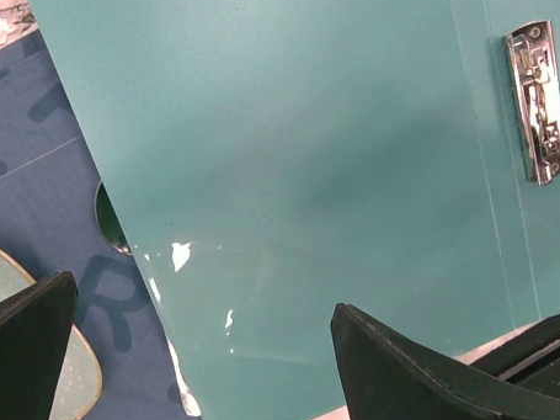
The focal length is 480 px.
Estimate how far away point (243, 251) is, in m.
0.308
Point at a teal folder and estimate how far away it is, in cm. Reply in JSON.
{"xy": [297, 117], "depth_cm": 29.5}
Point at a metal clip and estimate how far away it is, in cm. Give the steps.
Pixel: (529, 44)
Edge pixels: (527, 25), (550, 181)
Size in the image = √((550 - 527)² + (181 - 25)²) = 158 px
Actual size ≈ 10.0 cm
Depth = focal length · actual size / size in the image = 480 · 10.0 / 158 = 30.4 cm
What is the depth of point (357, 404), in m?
0.123
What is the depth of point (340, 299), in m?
0.327
